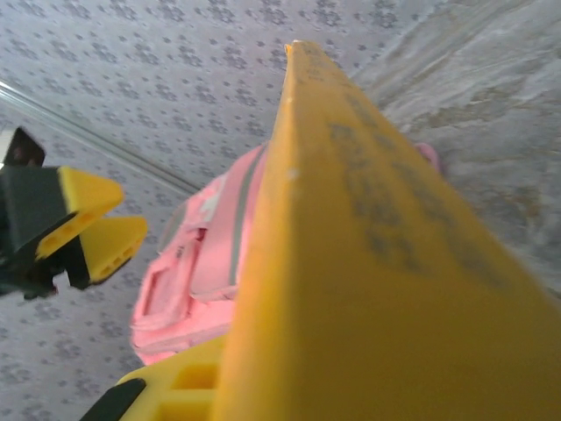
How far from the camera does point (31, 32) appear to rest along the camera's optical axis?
64.8 centimetres

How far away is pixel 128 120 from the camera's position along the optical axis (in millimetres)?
809

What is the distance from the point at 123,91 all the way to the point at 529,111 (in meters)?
0.732

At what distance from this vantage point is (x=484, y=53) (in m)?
0.370

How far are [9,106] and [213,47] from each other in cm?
52.3

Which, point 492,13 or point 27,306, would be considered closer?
point 492,13

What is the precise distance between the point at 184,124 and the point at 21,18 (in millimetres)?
340

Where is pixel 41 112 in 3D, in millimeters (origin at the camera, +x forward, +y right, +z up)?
(796, -564, 231)

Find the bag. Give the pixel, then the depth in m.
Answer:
[188,263], 0.439 m

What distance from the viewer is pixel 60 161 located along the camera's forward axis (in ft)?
2.623

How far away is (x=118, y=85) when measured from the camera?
0.724 metres

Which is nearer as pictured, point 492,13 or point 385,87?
point 492,13

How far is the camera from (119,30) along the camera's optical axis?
2.022ft

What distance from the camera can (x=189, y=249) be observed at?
0.456 metres

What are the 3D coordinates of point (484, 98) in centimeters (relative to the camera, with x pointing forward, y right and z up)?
(34.2, 20.4, 11.3)

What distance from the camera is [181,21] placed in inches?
22.98

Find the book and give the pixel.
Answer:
(376,263)

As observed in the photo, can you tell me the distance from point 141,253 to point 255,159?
1.796ft

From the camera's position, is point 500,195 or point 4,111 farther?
point 4,111
